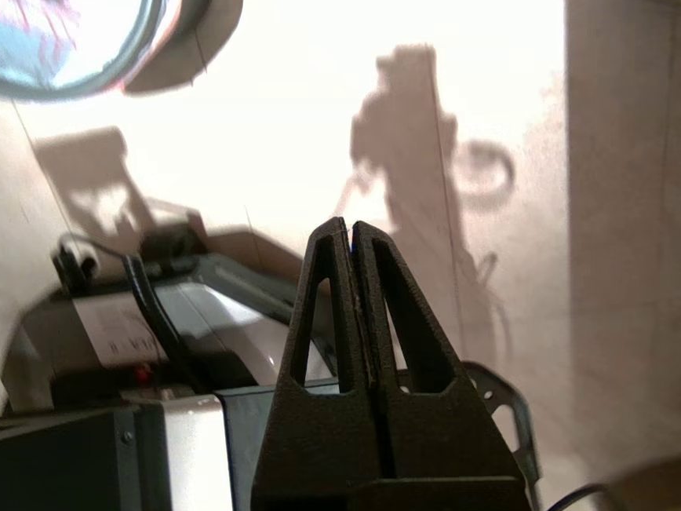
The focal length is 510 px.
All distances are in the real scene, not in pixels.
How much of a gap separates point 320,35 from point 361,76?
77 mm

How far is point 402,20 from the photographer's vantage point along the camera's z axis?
0.670 metres

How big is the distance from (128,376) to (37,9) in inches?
17.00

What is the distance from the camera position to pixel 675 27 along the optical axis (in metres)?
0.664

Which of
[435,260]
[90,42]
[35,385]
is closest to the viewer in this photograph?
[90,42]

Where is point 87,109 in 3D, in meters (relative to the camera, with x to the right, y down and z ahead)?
(-0.382, -0.220, 0.736)

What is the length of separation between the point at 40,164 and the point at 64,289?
292 millimetres

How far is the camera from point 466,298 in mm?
847

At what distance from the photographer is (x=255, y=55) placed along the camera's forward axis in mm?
696

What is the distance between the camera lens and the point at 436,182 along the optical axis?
2.506 ft

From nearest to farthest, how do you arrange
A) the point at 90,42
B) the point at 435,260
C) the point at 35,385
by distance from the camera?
the point at 90,42 < the point at 35,385 < the point at 435,260

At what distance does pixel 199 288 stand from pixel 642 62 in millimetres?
639

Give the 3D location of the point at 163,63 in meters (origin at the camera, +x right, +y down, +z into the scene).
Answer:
(-0.253, -0.273, 0.704)

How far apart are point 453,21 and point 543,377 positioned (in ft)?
1.999

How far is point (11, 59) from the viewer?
0.487 meters

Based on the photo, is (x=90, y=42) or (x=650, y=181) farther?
(x=650, y=181)

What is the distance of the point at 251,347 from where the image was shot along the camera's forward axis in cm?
60.2

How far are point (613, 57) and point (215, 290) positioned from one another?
596mm

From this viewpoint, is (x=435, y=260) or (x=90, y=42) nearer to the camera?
(x=90, y=42)

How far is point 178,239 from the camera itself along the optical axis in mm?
731

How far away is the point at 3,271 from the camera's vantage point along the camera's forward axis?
2.852 ft

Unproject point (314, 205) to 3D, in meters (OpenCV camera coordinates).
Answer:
(-0.043, -0.078, 0.787)
